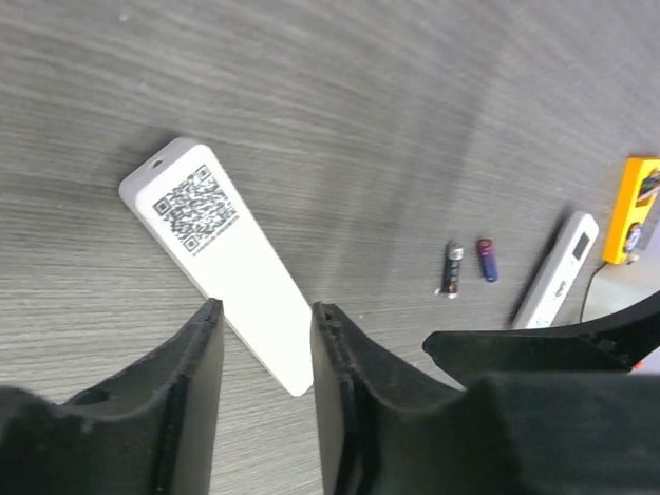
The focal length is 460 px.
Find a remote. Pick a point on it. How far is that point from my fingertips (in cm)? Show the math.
Where the fingertips would meet: at (273, 310), depth ≈ 14.9 cm
Remote: at (178, 192), depth ≈ 16.7 cm
Ahead = object depth - fingertip depth = 16.7 - 14.9 = 1.8 cm
Right of the fingertips ≈ -3.5 cm
Down from the fingertips ≈ -4.1 cm
Total distance = √(ahead² + right² + down²) = √(1.8² + (-3.5)² + (-4.1)²) = 5.7 cm
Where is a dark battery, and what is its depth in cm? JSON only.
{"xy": [455, 250], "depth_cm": 32.5}
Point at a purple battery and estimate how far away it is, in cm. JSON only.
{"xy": [483, 247], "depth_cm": 35.1}
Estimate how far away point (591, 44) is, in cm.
36.0
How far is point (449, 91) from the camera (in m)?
0.273
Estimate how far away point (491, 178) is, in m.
0.335
